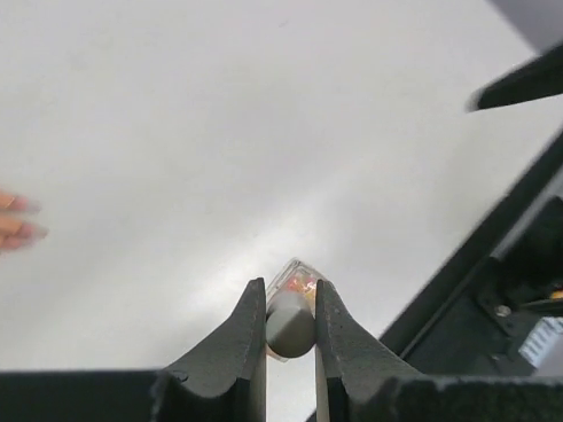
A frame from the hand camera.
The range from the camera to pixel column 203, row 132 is 0.51 meters.
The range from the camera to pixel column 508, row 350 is 0.51 meters.
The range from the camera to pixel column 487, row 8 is 0.64 meters.
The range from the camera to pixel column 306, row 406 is 0.45 meters.
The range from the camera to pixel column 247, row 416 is 0.07 meters.
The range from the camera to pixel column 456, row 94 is 0.59 meters.
